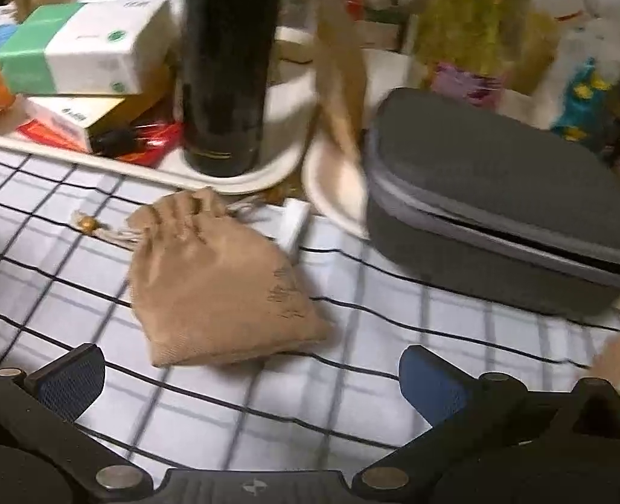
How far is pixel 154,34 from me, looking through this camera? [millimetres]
It's 311 mm away.
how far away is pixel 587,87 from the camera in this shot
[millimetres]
Roughly 350 mm from the viewpoint.
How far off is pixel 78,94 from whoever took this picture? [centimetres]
It's about 32 cm away.
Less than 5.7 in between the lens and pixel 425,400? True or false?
True
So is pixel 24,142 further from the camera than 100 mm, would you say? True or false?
True
